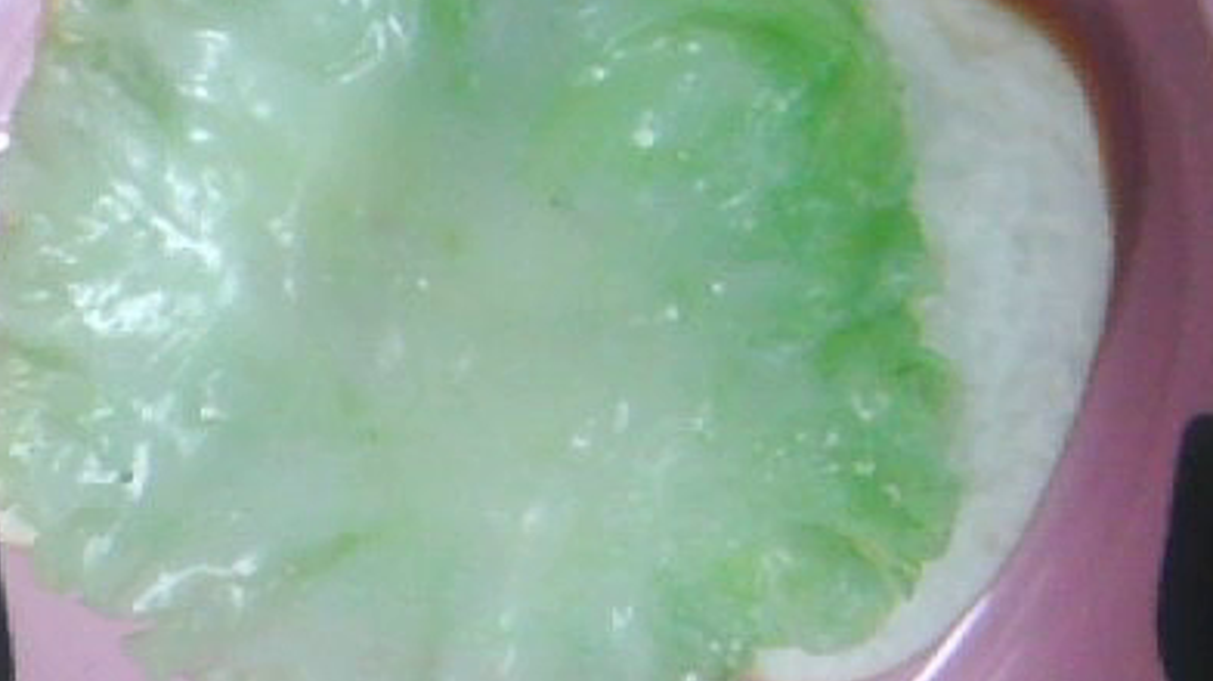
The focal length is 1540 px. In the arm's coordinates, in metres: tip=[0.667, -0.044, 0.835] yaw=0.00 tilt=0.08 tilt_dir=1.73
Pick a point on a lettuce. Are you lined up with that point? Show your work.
Lettuce: pixel (462, 332)
Going straight down, the gripper lands at: (551, 283)
Error right in the picture ~ -0.011 m
Error up in the picture ~ -0.006 m
Picture right, in the arm's axes = (cos(yaw), sin(yaw)) = (cos(0.00), sin(0.00)) = (1.000, 0.000)
Picture up, in the arm's axes = (-sin(yaw), cos(yaw)) = (0.000, 1.000)
Move = error right * picture right + error up * picture up = -0.011 * (1.000, 0.000) + (-0.006) * (0.000, 1.000) = (-0.011, -0.006) m
Target = tip + move = (0.667, -0.044) + (-0.011, -0.006) = (0.656, -0.050) m
Length of the move = sqrt((-0.011)**2 + (-0.006)**2) = 0.013 m
Lined up (within 0.02 m)? 0.013 < 0.02, so yes
